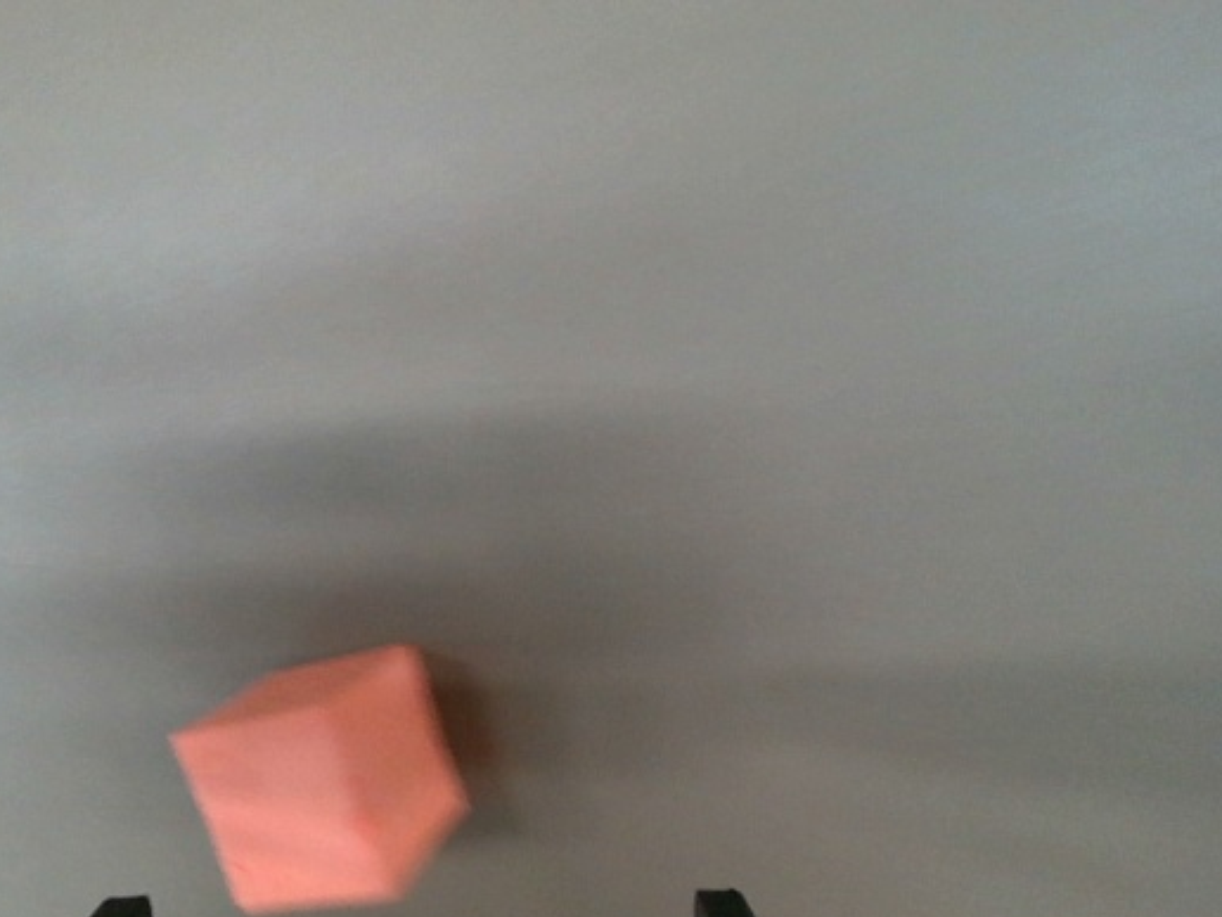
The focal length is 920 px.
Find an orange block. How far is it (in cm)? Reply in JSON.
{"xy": [320, 776], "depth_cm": 25.8}
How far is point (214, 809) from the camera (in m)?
0.269
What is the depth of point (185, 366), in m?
0.333
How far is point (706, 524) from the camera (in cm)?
28.4
